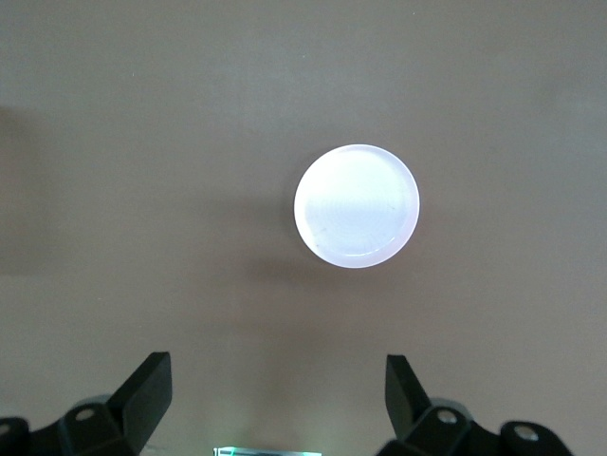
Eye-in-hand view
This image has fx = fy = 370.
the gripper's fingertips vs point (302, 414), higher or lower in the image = higher
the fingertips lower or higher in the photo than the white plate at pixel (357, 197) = lower
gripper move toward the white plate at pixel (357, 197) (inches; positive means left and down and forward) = [-4, -2, 16]
